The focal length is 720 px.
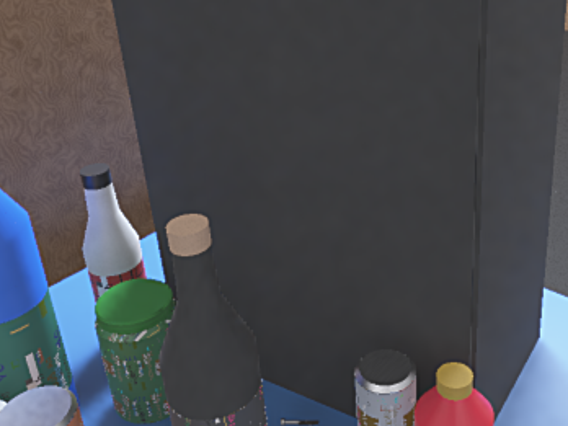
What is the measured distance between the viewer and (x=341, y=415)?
0.770m

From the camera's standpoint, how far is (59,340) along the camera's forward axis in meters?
0.772

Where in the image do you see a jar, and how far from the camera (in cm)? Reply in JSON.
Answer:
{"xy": [134, 346], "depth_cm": 73.6}

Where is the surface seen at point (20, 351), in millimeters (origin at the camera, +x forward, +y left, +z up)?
(728, 244, -128)

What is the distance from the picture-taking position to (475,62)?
498 millimetres

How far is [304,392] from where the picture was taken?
79.5 cm

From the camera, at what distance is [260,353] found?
0.810 meters

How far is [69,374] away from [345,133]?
40.6 cm

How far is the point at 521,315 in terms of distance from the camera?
2.422 ft

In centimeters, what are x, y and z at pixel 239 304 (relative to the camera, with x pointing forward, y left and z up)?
(79.2, 4.6, -9.6)

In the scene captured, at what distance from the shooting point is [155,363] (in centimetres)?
75.2

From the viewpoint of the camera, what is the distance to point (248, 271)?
0.757 m
